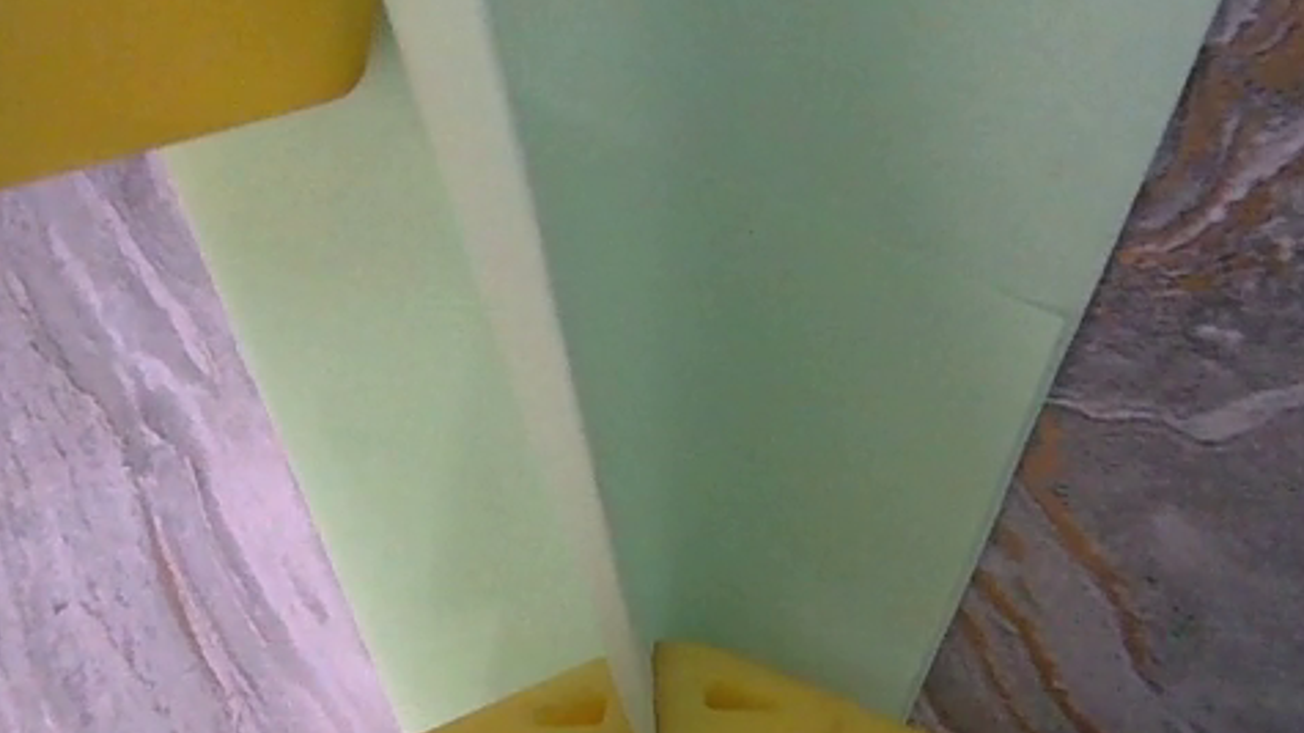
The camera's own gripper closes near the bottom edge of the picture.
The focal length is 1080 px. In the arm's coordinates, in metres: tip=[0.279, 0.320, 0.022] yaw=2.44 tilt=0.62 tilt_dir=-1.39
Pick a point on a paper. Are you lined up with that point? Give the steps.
Paper: pixel (860, 50)
Spot straight below the gripper: (683, 680)
Offset right in the picture ≈ 0.018 m
Offset up in the picture ≈ 0.055 m
Picture right, in the arm's axes = (cos(yaw), sin(yaw)) = (cos(2.44), sin(2.44)) = (-0.764, 0.645)
Picture up, in the arm's axes = (-sin(yaw), cos(yaw)) = (-0.645, -0.764)
Move = offset right · picture right + offset up · picture up = 0.018 · (-0.764, 0.645) + 0.055 · (-0.645, -0.764) = (-0.049, -0.030) m
New position = tip + move = (0.279, 0.320) + (-0.049, -0.030) = (0.230, 0.290) m
Length of the move = √((-0.049)² + (-0.030)²) = 0.057 m
Lined up (within 0.02 m)? 0.057 ≥ 0.02, so no
